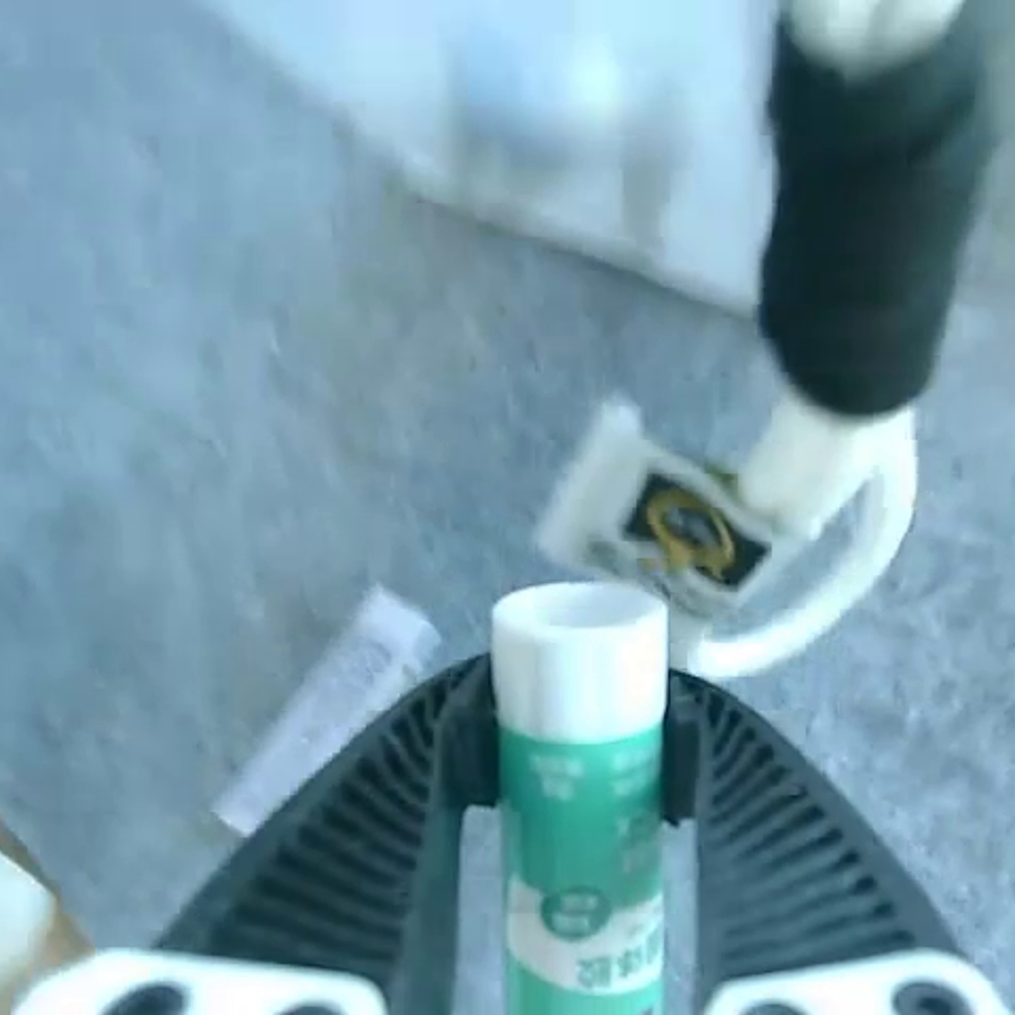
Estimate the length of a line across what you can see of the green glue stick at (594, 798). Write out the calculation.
Real size ≈ 2.0 cm
Endpoints: (502, 798), (660, 798)
Size in the image = 660 − 502 = 158 px
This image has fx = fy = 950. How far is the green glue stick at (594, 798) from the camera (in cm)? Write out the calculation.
Distance from the camera = focal length × real size / size in the image = 950 × 2.0 / 158 = 12.0 cm
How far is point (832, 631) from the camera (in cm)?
23.0
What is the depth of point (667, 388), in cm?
25.7
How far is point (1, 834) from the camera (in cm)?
21.1
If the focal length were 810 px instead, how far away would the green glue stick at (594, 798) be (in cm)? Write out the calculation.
Distance from the camera = focal length × real size / size in the image = 810 × 2.0 / 158 = 10.3 cm
